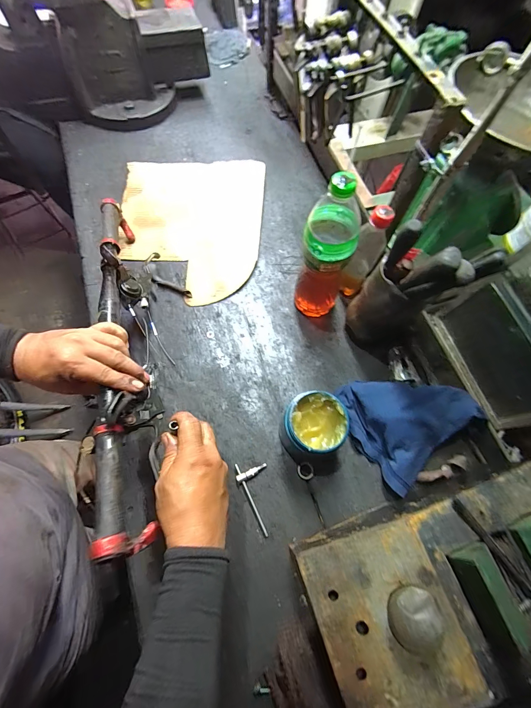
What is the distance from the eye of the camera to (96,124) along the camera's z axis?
2.512ft

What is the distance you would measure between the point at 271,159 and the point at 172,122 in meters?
0.28

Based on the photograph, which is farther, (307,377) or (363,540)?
(307,377)

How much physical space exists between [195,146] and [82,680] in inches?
71.86

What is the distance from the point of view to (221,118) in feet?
2.65

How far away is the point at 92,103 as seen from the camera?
74.8cm

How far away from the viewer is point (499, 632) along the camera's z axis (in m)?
0.33

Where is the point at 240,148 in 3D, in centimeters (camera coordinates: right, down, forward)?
(-6.4, -53.1, 79.2)

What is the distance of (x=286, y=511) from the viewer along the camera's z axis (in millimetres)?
475

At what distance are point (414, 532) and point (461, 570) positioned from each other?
0.06 m

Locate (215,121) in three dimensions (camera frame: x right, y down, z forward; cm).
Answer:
(-13.1, -60.7, 80.1)

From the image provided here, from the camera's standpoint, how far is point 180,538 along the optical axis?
12.11 inches

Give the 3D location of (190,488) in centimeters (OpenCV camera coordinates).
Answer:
(-8.0, 14.3, 32.7)

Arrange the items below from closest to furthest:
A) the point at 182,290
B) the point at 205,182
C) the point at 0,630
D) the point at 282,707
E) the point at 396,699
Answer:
the point at 0,630 → the point at 396,699 → the point at 282,707 → the point at 182,290 → the point at 205,182

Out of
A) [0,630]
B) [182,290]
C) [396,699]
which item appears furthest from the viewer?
[182,290]

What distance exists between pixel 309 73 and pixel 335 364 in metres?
0.45

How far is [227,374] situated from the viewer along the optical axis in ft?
1.82

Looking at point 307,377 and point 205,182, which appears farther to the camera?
point 205,182

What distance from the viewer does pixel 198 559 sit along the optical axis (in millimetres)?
298

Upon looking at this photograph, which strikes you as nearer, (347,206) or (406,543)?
(406,543)

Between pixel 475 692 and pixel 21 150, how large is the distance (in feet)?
5.38

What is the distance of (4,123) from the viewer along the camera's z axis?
3.460 ft

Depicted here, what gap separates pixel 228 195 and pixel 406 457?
637mm
